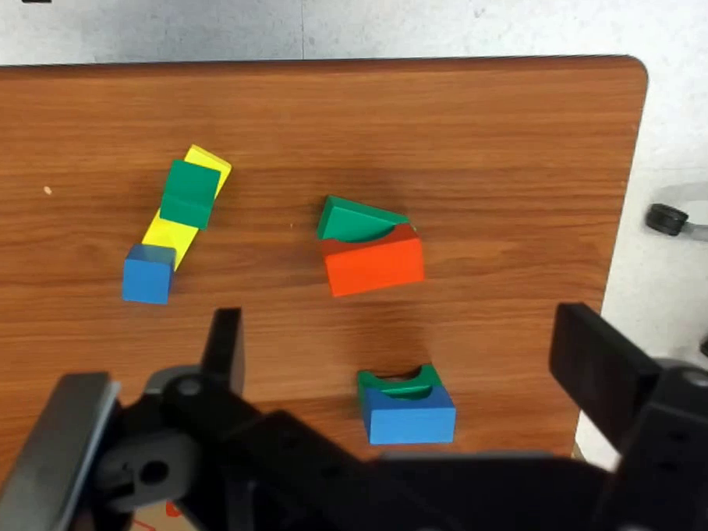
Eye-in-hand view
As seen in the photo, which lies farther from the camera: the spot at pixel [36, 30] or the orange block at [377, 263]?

The spot at pixel [36, 30], by depth.

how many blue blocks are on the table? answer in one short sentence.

there are two blue blocks.

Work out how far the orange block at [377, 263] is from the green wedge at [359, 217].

About 34 mm, straight-line.

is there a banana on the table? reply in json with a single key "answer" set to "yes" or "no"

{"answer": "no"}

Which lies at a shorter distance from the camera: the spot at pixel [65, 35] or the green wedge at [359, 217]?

The green wedge at [359, 217] is in front.

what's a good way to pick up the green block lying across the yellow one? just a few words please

grip its sides, lift straight up

